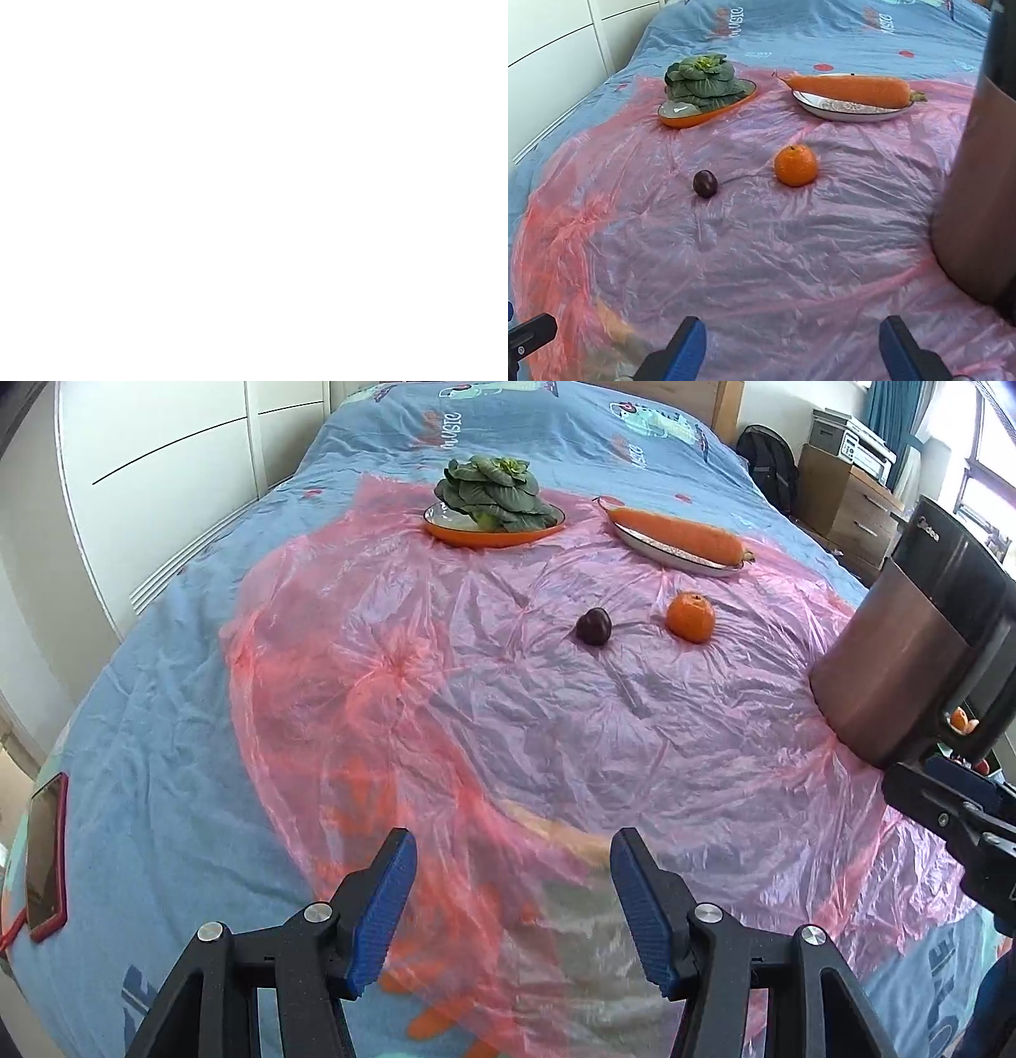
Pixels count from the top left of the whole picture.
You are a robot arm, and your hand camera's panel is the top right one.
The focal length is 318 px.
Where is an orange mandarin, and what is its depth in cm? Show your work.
Pixel: (795, 166)
Endpoints: (773, 165), (818, 165)
Size in pixels = 818 - 773 = 45 px
Actual size ~ 4.6 cm
Distance = focal length * actual size / size in pixels = 318 * 4.6 / 45 = 32.5 cm
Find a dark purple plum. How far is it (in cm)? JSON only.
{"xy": [705, 183], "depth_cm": 31.6}
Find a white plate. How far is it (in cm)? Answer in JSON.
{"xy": [828, 112], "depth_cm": 40.0}
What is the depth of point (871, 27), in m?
0.856
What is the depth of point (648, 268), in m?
0.264
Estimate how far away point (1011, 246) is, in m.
0.179
